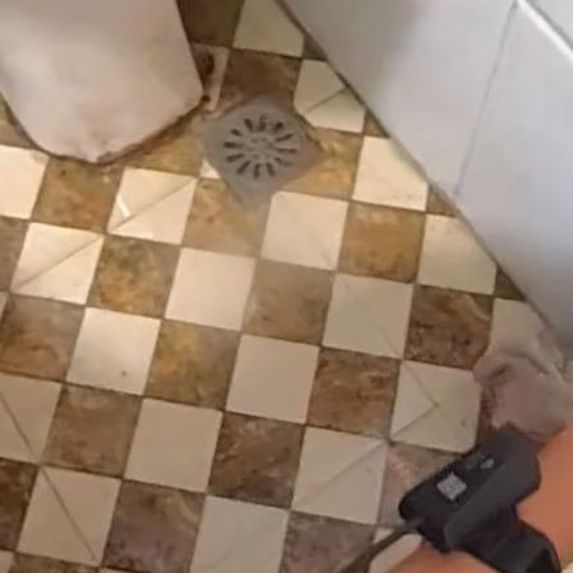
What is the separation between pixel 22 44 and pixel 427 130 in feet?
1.15

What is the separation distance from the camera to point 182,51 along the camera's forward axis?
70.8cm

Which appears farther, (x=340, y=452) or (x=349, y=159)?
(x=349, y=159)

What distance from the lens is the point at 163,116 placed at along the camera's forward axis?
2.519 ft

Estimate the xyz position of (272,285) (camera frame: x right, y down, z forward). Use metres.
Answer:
(-0.012, 0.000, 0.733)

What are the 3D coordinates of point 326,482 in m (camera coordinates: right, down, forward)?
(0.033, 0.163, 0.672)

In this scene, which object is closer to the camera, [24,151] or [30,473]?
[30,473]

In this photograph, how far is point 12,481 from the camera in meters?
0.69

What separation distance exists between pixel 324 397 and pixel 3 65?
1.216ft

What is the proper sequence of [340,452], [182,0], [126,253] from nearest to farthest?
[340,452]
[126,253]
[182,0]

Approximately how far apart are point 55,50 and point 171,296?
0.22m

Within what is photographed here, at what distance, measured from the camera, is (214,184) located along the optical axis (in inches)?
30.60

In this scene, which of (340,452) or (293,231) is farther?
(293,231)

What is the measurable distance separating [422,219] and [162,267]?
242 millimetres

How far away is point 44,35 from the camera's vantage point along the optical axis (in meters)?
0.64

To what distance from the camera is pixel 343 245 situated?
74.3cm

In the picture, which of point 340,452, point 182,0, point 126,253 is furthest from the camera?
point 182,0

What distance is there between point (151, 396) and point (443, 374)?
0.25m

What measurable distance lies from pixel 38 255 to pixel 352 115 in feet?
1.06

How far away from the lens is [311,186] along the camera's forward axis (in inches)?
30.40

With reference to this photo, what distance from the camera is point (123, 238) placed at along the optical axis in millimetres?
758

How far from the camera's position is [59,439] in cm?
69.9

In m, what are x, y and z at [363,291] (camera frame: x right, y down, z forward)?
(0.069, 0.004, 0.726)
